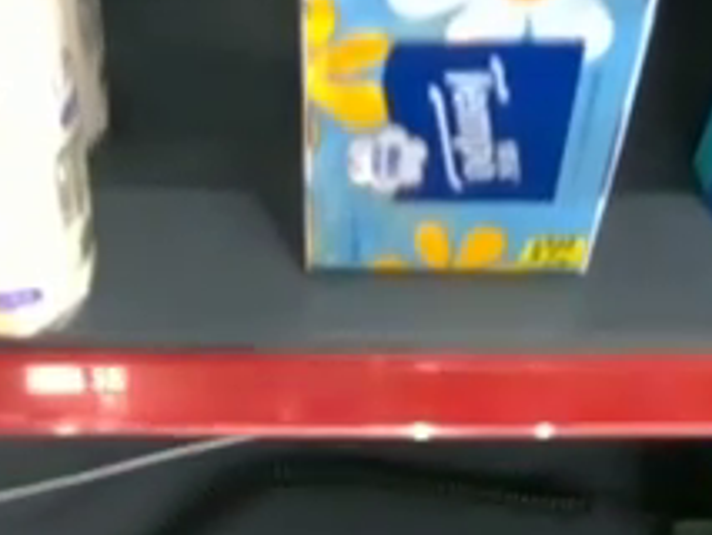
For this image, determine the depth of pixel <165, 312>.
Answer:
approx. 0.51 m
Give me the difference in range between pixel <111, 449> and pixel <549, 81>, the first being farther.
Answer:
approx. 0.46 m
What distance separates pixel <452, 275> from the camera?
Answer:
approx. 0.52 m
Estimate the distance from the camera to pixel <21, 198>.
Answer:
approx. 0.44 m
Next, the distance between pixel <218, 148> and pixel <165, 312>.
Answer:
approx. 0.11 m
Depth to pixel <172, 108>, please.
Answer:
approx. 0.60 m
